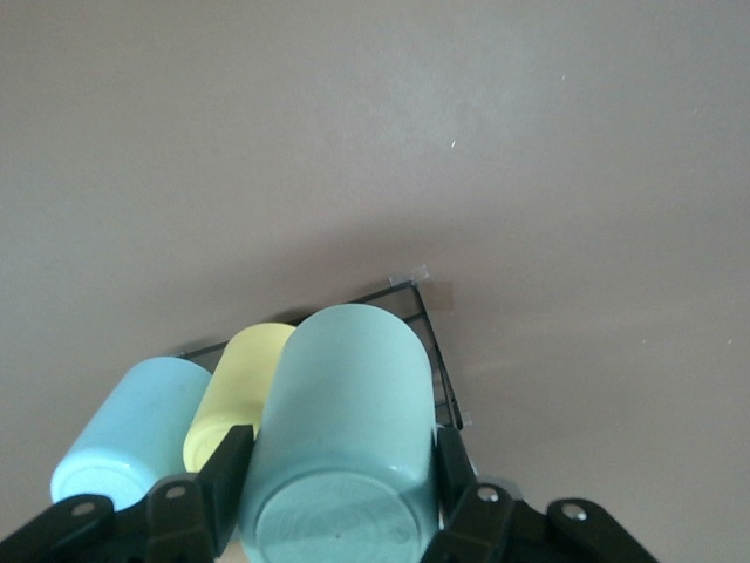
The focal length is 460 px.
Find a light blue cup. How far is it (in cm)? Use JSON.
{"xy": [340, 487], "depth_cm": 11.9}
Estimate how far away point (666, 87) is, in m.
0.316
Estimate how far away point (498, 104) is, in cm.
32.2
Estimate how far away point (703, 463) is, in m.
0.381
